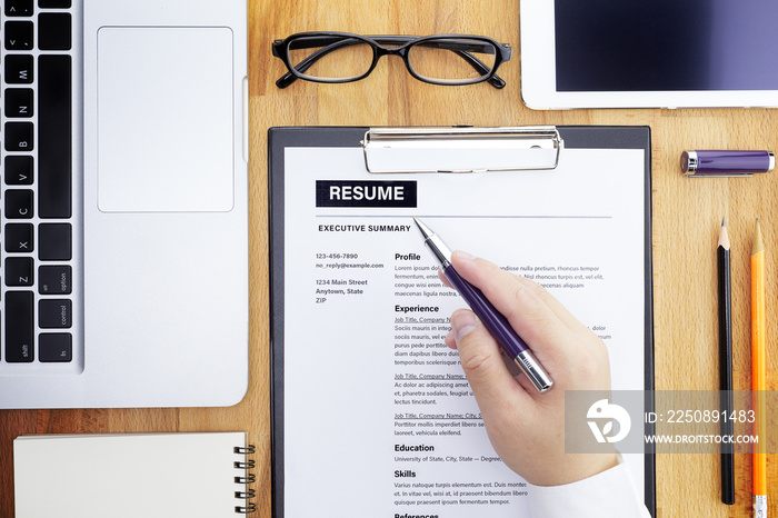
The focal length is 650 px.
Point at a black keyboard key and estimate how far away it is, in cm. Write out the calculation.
Location: (55, 136)
Edge pixels: (55, 55), (55, 217)
Size in pixels = 217 - 55 = 162 px
Real size: about 9.1 cm
Distance = focal length * real size / size in pixels = 650 * 9.1 / 162 = 36.5 cm
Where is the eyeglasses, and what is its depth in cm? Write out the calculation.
Location: (410, 48)
Edge pixels: (272, 52), (508, 59)
Size in pixels = sqrt((508 - 272)^2 + (59 - 52)^2) = 236 px
Real size: about 14.1 cm
Distance = focal length * real size / size in pixels = 650 * 14.1 / 236 = 38.8 cm
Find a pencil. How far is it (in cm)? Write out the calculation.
Location: (727, 369)
Edge pixels: (722, 220), (729, 502)
Size in pixels = sqrt((729 - 722)^2 + (502 - 220)^2) = 282 px
Real size: about 16.6 cm
Distance = focal length * real size / size in pixels = 650 * 16.6 / 282 = 38.3 cm
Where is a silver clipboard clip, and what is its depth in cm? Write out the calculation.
Location: (461, 148)
Edge pixels: (366, 150), (564, 146)
Size in pixels = sqrt((564 - 366)^2 + (150 - 146)^2) = 198 px
Real size: about 11.4 cm
Distance = focal length * real size / size in pixels = 650 * 11.4 / 198 = 37.4 cm
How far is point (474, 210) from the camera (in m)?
0.375
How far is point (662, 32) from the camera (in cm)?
37.1
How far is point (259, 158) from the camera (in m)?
0.382
